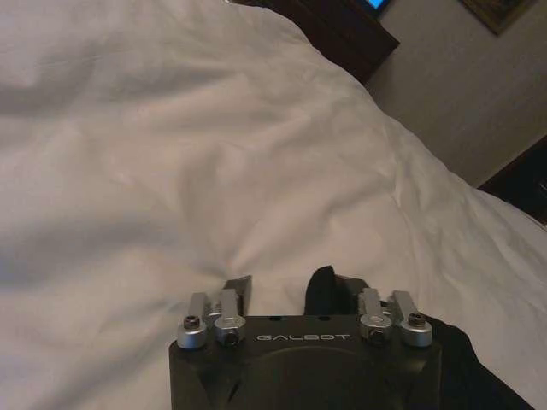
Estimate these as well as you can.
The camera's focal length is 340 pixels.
The estimated depth of the spot at pixel (415, 197) from the camera is 58.2 centimeters.
The camera sees the spot at pixel (457, 73) at a depth of 286.9 centimeters.
The camera depth at the spot at pixel (15, 272) is 12.9 centimeters.
The spot at pixel (272, 173) and the spot at pixel (411, 88) are 311.9 centimeters apart.
From where the picture was taken, the spot at pixel (411, 88) is about 299.3 centimeters away.
The camera sees the spot at pixel (438, 26) at a depth of 274.1 centimeters.
